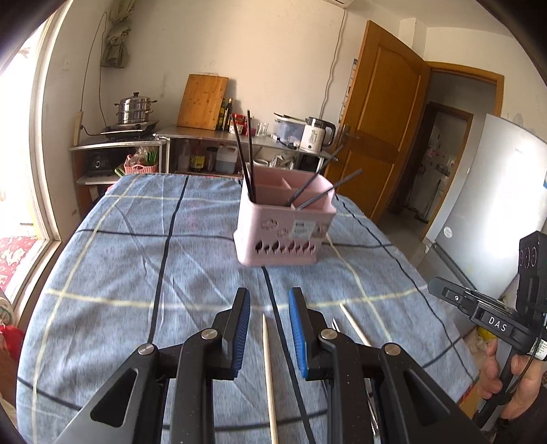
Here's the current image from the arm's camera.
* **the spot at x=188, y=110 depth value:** 1.34 m
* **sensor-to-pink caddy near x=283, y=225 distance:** 0.32 m
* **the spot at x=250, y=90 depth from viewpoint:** 1.42 m
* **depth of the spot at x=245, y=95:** 1.44 m
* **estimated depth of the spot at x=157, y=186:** 0.50 m
